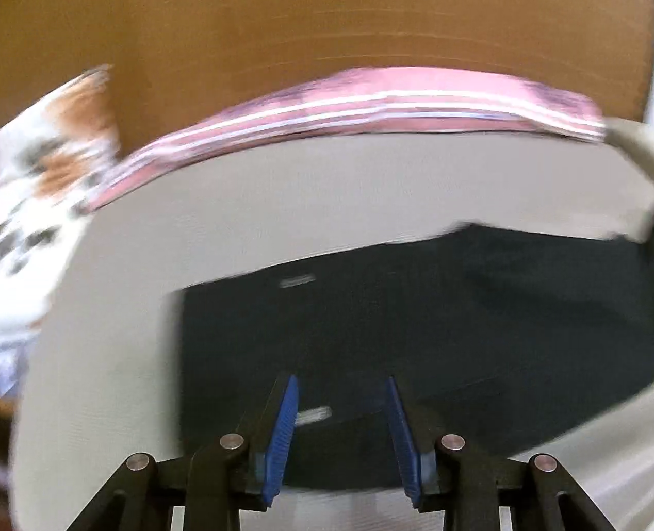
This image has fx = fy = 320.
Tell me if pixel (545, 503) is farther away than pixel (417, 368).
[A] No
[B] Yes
A

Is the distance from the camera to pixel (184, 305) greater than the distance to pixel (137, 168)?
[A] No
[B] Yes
A

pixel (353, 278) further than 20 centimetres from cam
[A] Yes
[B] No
A

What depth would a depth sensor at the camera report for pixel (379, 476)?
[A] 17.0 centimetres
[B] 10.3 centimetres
A

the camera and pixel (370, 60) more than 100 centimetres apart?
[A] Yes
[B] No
B

